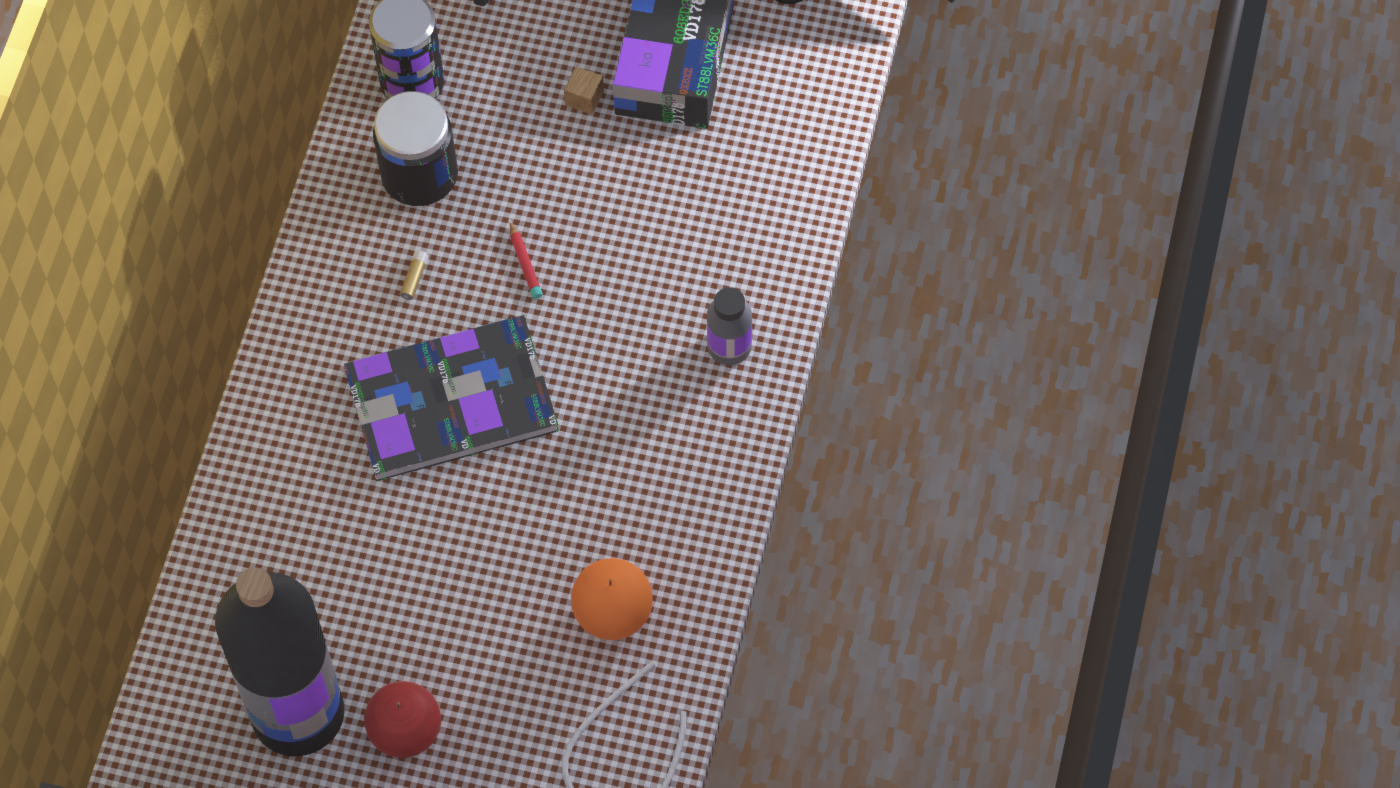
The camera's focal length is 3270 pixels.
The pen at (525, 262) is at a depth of 3.26 metres.
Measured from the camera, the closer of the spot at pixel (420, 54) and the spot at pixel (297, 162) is the spot at pixel (420, 54).
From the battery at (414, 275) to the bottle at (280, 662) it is 0.55 metres.
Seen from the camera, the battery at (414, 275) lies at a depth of 3.25 metres.
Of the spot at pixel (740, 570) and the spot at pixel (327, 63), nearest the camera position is the spot at pixel (740, 570).
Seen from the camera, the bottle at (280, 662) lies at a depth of 2.83 metres.
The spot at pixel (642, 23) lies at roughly 3.32 metres from the camera.
